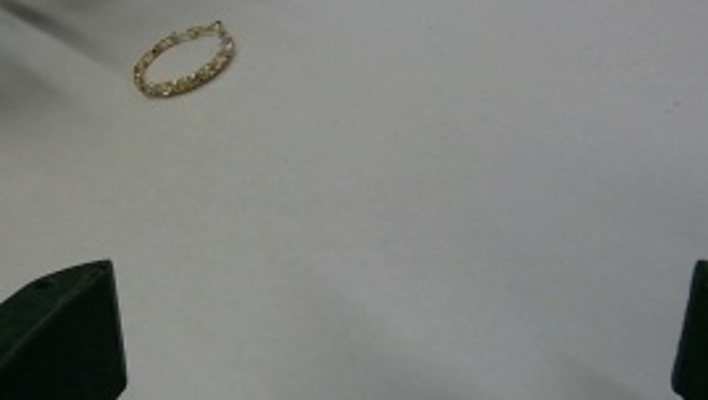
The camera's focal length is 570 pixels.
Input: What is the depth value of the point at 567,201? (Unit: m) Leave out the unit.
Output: 0.150
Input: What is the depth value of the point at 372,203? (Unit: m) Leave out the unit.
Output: 0.164
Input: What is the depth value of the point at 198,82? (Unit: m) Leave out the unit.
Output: 0.226
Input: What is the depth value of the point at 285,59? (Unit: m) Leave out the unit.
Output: 0.225
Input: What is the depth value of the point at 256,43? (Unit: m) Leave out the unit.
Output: 0.238
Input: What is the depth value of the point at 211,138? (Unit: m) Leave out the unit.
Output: 0.201
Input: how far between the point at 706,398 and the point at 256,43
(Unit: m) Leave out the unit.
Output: 0.204
